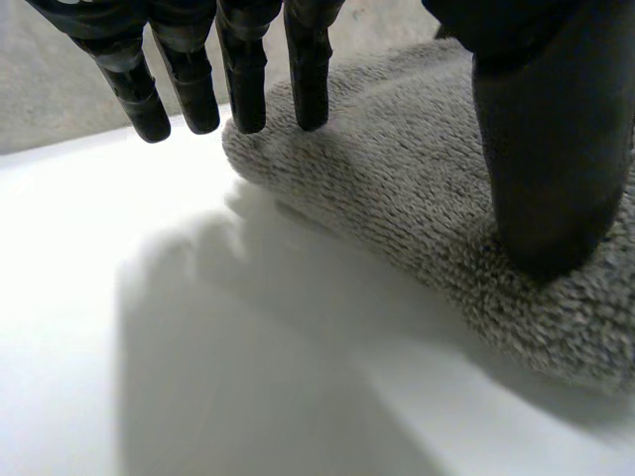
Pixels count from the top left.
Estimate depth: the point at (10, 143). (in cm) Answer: 55.3 centimeters
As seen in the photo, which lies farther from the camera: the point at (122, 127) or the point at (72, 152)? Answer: The point at (122, 127)
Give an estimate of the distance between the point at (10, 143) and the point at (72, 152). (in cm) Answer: 11.7 centimeters
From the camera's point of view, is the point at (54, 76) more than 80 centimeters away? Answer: No
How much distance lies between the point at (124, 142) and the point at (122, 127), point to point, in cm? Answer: 9.3 centimeters
